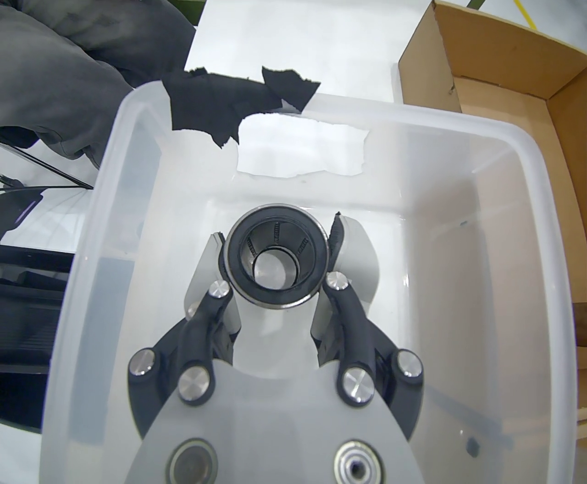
<question>depth from camera for the spot at (56, 171)
Measure in inches.</question>
<answer>20.5 inches</answer>
<question>I want to know how far the spot at (145, 46) is from the spot at (513, 305). Measure in inches.</question>
<answer>24.8 inches</answer>
<question>Can you tell if the spot at (513, 305) is more than 2.2 inches away from the camera? (Y/N)</question>
<answer>Y</answer>
